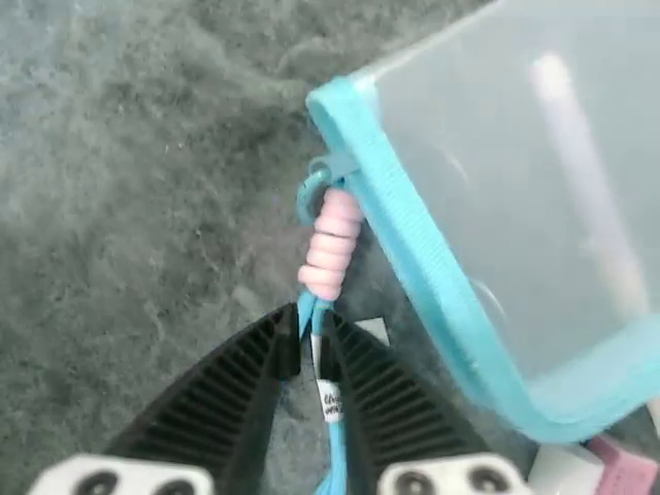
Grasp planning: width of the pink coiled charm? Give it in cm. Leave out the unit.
1.3
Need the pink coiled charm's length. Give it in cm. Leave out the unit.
3.3
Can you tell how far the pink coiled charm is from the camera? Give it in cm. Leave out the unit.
14.0
